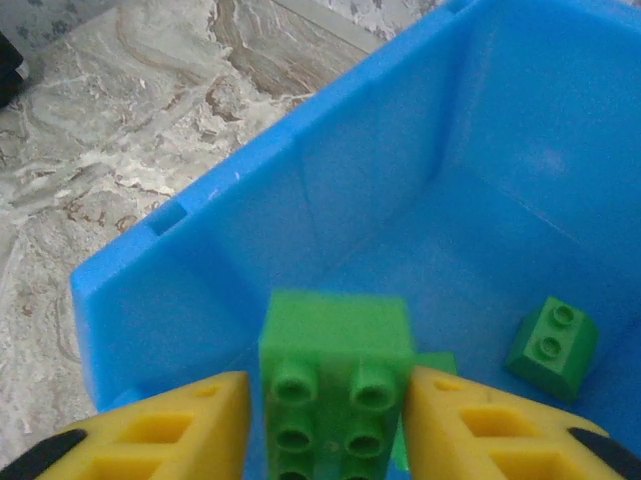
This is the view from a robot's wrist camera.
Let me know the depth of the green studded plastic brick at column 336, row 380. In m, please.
0.082 metres.
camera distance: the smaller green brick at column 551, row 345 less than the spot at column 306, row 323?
No.
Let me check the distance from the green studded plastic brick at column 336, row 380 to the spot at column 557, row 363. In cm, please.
12.7 centimetres.
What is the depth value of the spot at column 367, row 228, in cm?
21.1 centimetres.
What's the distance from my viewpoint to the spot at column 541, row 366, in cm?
16.4 centimetres.
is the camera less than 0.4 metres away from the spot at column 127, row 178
Yes.
